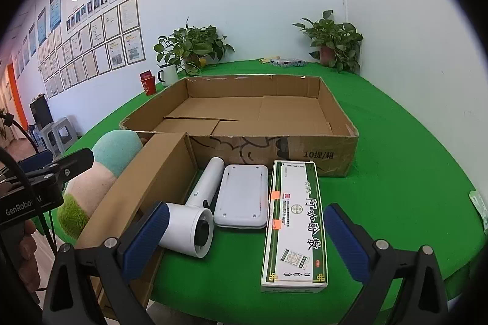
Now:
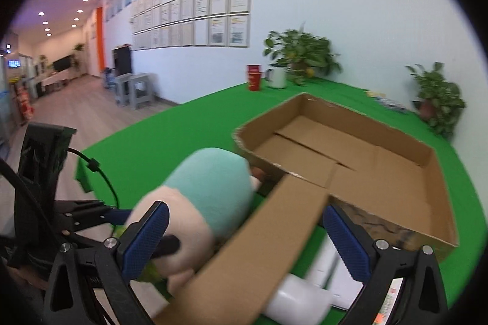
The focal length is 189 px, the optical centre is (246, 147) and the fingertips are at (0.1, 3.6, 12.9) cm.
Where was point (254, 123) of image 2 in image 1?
[137, 111]
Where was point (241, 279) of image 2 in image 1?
[120, 202]
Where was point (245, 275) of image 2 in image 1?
[122, 198]
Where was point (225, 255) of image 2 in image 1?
[112, 187]
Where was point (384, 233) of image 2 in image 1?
[256, 149]
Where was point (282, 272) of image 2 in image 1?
[146, 188]
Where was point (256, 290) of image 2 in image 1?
[129, 206]
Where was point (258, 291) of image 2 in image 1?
[129, 204]
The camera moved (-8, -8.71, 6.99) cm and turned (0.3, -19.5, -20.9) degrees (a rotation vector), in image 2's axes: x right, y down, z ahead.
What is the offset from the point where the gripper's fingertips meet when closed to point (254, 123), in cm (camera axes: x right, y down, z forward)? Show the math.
Same point in image 1: (137, 111)
Lens distortion: too large to triangulate
Depth ≈ 36.4 cm
Right of the camera = (x - centre x) * depth / focal length = (254 - 246) * 36.4 / 189 = 1.5 cm
Down from the camera = (y - centre y) * depth / focal length = (123 - 147) * 36.4 / 189 = -4.6 cm
From the fingertips = (right, down, depth) - fingertips = (1.5, -4.6, 36.4) - (0.1, 3.6, 12.9) = (1.4, -8.2, 23.5) cm
If I closed now, would that point be between the fingertips? no
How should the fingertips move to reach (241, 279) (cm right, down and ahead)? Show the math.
Same point in image 1: (120, 202)
Lens distortion: too large to triangulate
Depth ≈ 12.4 cm
Right of the camera ≈ -0.3 cm
Down from the camera ≈ 10.6 cm
From the fingertips = (right, down, depth) - fingertips = (-0.3, 10.6, 12.4) - (0.1, 3.6, 12.9) = (-0.4, 7.0, -0.5) cm
If I closed now, would that point be between the fingertips? no
